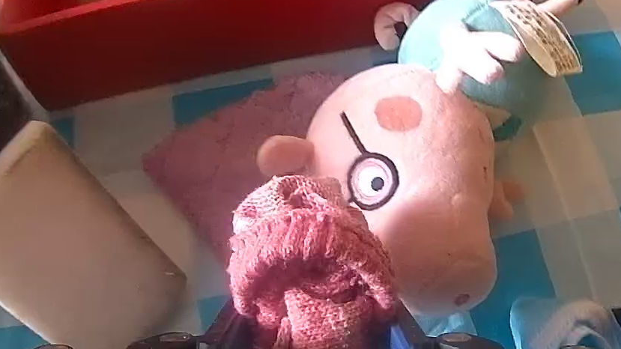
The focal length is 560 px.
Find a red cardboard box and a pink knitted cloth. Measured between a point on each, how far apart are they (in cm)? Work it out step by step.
Red cardboard box: pixel (72, 44), depth ≈ 24.2 cm
Pink knitted cloth: pixel (309, 271), depth ≈ 12.3 cm
Gap across the image ≈ 14.3 cm
Depth gap = 24.2 − 12.3 = 11.9 cm
Distance = √(gap across the image² + depth gap²) = √(14.3² + 11.9²) = 18.6 cm
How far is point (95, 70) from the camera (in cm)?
26.4
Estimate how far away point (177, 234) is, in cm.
25.6
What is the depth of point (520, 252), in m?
0.26
